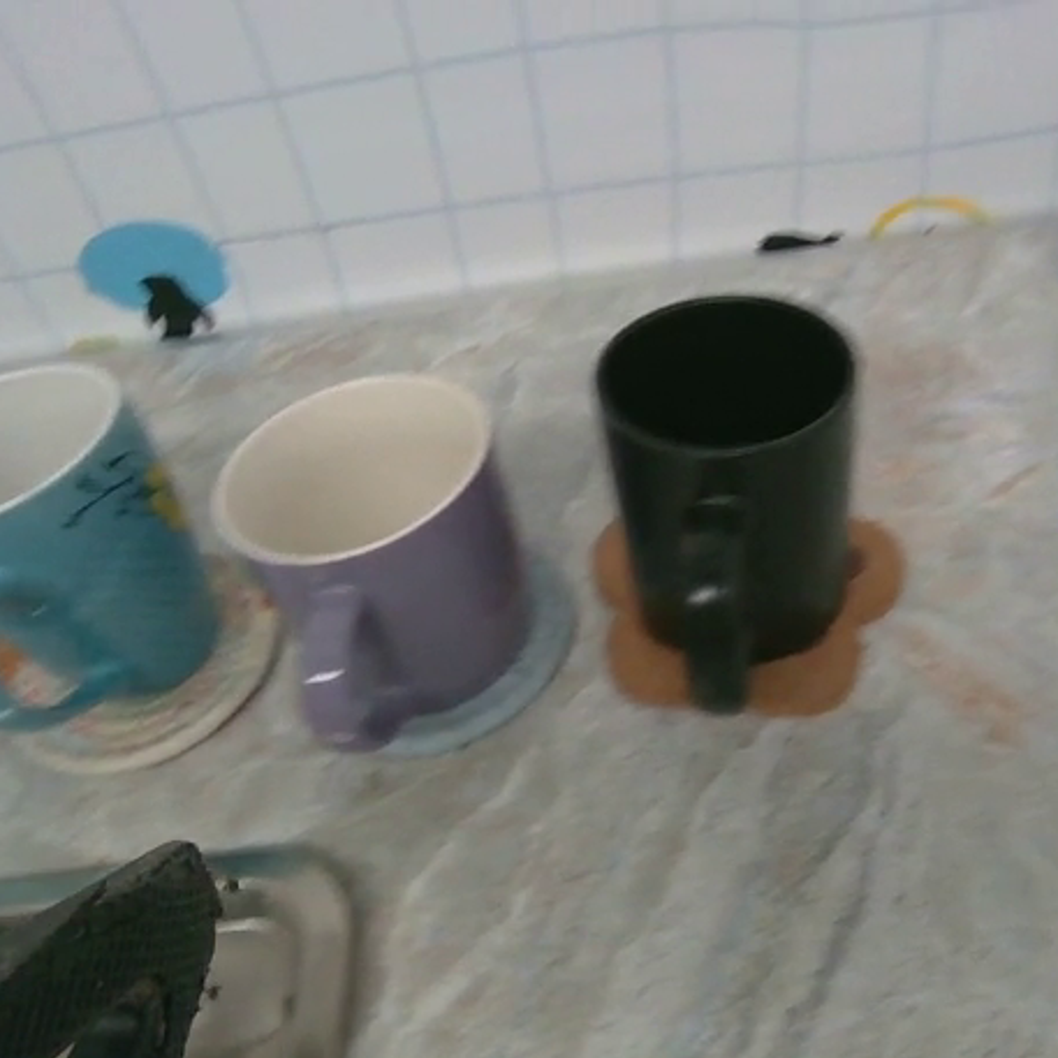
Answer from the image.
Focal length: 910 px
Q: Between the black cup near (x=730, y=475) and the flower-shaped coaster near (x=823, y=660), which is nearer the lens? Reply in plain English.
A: Between the flower-shaped coaster near (x=823, y=660) and the black cup near (x=730, y=475), the one more in the foreground is the black cup.
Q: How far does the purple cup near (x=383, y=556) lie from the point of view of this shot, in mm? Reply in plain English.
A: The depth of the purple cup near (x=383, y=556) is 252 mm.
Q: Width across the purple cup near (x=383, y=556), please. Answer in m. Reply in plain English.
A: Measured across, the purple cup near (x=383, y=556) comes to 0.075 m.
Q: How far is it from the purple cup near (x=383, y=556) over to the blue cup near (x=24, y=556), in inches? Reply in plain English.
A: The Euclidean distance from the purple cup near (x=383, y=556) to the blue cup near (x=24, y=556) measures 4.4 in.
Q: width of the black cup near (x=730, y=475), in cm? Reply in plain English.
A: A gripper closing on the black cup near (x=730, y=475) needs an opening of about 7.0 cm.
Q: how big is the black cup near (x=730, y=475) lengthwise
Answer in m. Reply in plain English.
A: Judging from the image, the black cup near (x=730, y=475) is about 0.121 m long.
